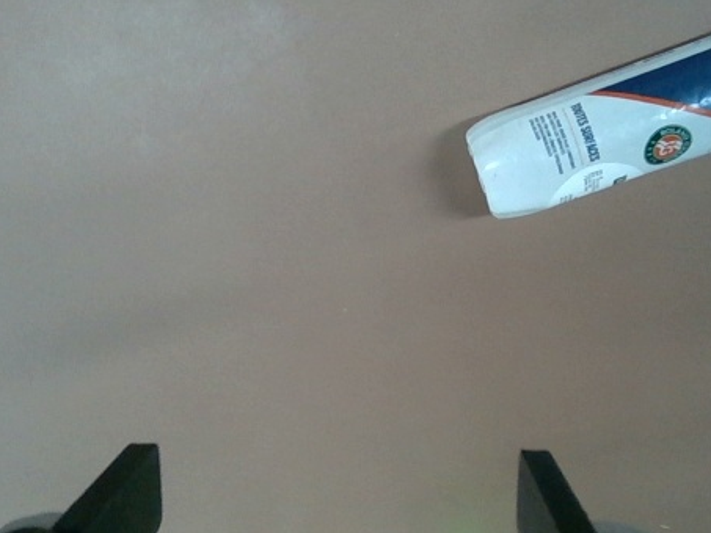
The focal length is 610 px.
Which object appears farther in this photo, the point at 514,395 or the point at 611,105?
the point at 514,395

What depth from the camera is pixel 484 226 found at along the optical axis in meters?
0.48

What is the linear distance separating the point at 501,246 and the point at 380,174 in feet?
0.37

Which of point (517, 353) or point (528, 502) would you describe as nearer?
point (528, 502)

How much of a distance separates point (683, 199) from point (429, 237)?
19.8 cm

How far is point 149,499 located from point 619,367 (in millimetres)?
466

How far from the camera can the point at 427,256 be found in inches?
19.46

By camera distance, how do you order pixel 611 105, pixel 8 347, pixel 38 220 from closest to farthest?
pixel 611 105 < pixel 38 220 < pixel 8 347

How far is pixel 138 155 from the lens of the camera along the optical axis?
0.48 metres

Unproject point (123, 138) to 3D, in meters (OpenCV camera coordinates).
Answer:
(-0.180, -0.100, 0.477)

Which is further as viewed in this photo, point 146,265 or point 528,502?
point 146,265

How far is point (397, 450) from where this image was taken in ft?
1.89

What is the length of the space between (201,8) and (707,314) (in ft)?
1.52

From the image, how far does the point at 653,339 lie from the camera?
0.51 m

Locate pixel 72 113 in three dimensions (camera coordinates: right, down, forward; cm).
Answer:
(-21.7, -11.8, 47.2)

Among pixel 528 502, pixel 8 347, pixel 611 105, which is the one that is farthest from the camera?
pixel 8 347

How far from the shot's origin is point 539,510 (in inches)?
5.14

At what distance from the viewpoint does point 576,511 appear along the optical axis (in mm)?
119

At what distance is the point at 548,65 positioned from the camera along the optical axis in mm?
428

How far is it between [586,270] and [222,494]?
412mm

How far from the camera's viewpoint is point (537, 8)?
414 millimetres

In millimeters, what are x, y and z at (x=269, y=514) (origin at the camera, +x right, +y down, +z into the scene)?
(-87, 251, 621)

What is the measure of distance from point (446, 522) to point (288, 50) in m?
0.47
